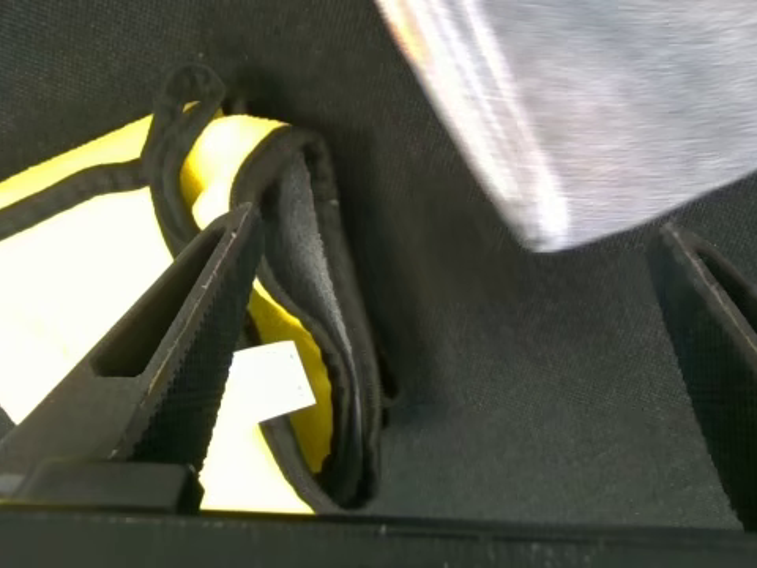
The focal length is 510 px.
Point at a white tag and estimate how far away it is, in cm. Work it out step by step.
Position in the image: (267, 393)
Edges: (252, 347), (275, 416)
Apparent size = sqrt((275 - 252)^2 + (416 - 347)^2) = 73 px
Real size ≈ 2.4 cm
Distance = focal length * real size / apparent size = 510 * 2.4 / 73 = 16.8 cm
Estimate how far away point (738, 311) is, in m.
0.091
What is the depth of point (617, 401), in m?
0.224
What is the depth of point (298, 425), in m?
0.178
